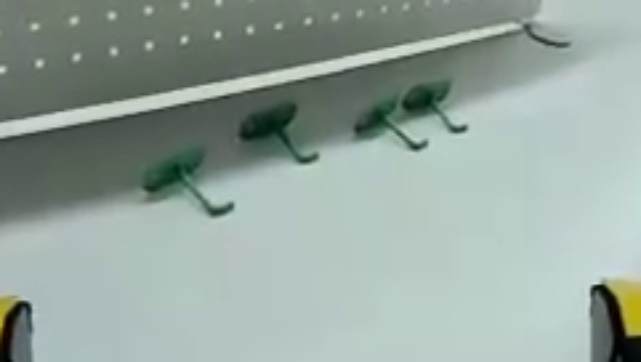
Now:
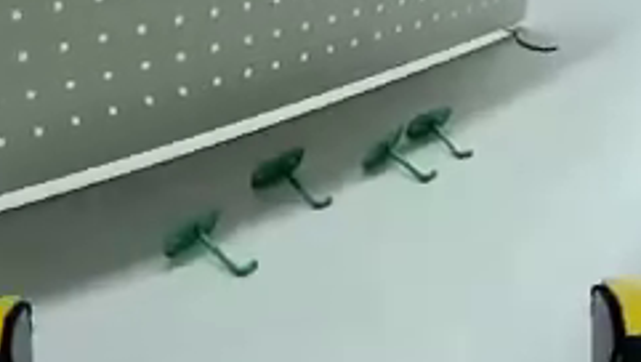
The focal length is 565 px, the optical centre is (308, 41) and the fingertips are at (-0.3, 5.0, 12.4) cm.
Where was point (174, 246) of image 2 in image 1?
[153, 181]
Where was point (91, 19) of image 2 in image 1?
out of view
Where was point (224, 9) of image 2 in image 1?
out of view
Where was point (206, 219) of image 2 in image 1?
[189, 159]
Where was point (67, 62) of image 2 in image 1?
out of view
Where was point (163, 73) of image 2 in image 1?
[166, 19]
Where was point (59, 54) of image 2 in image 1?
out of view
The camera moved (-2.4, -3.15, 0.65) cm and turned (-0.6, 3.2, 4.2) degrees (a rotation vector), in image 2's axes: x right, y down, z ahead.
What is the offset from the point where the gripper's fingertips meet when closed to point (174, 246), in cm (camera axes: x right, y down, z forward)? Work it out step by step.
In image 1: (153, 181)
Lens distortion: too large to triangulate
Depth ≈ 30.1 cm
Right of the camera ≈ -7.7 cm
Down from the camera ≈ 11.7 cm
From the fingertips = (right, down, depth) − fingertips = (-7.7, 11.7, 30.1) − (-0.3, 5.0, 12.4) = (-7.4, 6.7, 17.7) cm
Would closing now pinch that exact spot? no
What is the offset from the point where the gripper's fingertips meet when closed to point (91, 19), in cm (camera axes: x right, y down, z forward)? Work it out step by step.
In image 1: out of view, so can't triangulate
Depth ≈ 32.1 cm
Right of the camera ≈ -13.0 cm
Down from the camera ≈ -1.3 cm
From the fingertips = (right, down, depth) − fingertips = (-13.0, -1.3, 32.1) − (-0.3, 5.0, 12.4) = (-12.7, -6.3, 19.7) cm
Would closing now pinch that exact spot? no
